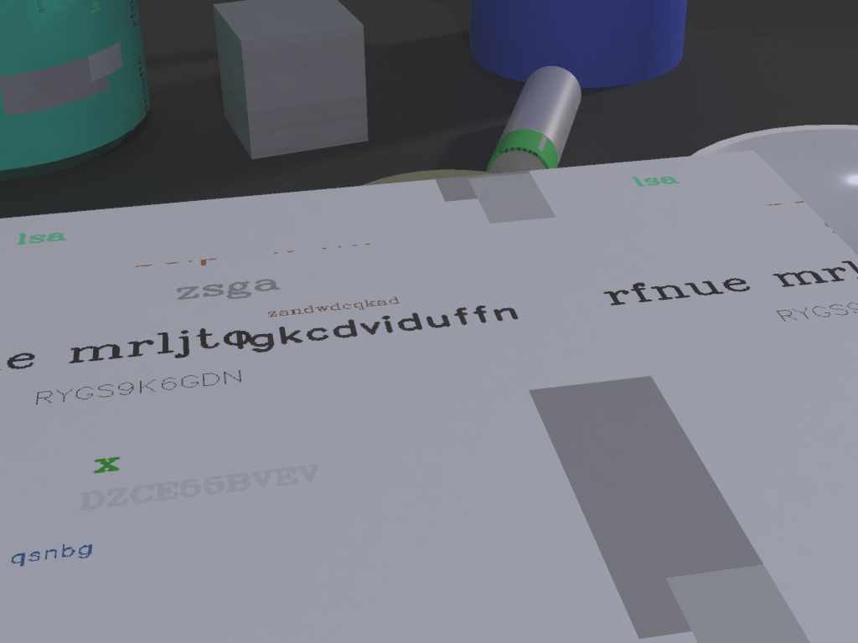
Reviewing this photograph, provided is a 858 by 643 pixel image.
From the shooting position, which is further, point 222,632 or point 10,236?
point 10,236

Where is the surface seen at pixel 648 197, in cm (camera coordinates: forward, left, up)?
(22.9, -3.9, 2.2)

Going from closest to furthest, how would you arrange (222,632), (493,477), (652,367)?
(222,632)
(493,477)
(652,367)

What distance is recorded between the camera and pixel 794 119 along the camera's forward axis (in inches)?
16.36

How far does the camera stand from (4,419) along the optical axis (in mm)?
174

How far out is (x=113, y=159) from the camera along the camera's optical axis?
0.396m

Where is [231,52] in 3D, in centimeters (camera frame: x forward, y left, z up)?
(39.2, 5.9, 8.1)

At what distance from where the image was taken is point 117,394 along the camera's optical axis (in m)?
0.179

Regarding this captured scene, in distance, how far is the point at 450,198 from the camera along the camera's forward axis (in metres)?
0.230

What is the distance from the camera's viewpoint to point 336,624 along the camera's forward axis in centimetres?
14.0

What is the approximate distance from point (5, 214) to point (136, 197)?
0.120 feet

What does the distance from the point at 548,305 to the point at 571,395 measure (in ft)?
0.080

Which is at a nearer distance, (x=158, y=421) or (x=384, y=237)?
(x=158, y=421)

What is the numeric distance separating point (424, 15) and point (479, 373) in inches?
13.88

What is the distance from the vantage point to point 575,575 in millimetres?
146

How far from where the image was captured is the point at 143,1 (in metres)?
0.531

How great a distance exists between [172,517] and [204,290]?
0.055 meters
